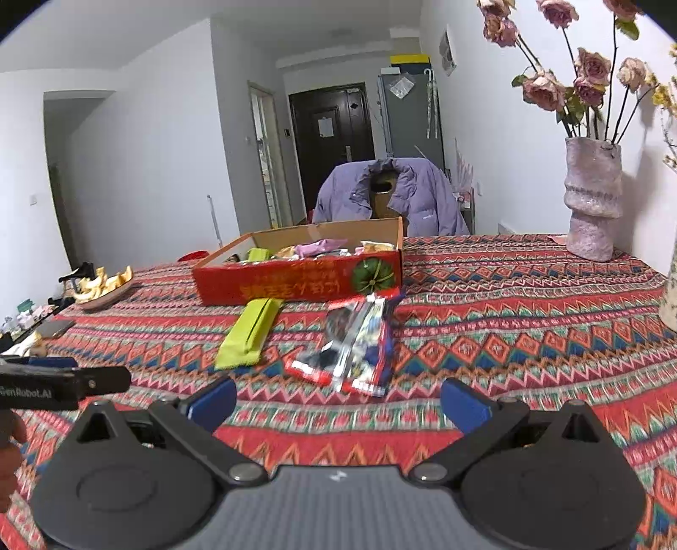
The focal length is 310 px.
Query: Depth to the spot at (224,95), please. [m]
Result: About 2.371 m from the camera.
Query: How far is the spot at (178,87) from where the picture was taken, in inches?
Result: The camera is 86.3 in from the spot at (178,87).
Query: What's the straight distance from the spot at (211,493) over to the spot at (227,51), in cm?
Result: About 363.4 cm.
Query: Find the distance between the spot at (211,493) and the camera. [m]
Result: Around 0.047 m.
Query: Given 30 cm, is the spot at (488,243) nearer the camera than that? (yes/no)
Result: no
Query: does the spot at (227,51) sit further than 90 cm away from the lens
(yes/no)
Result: yes
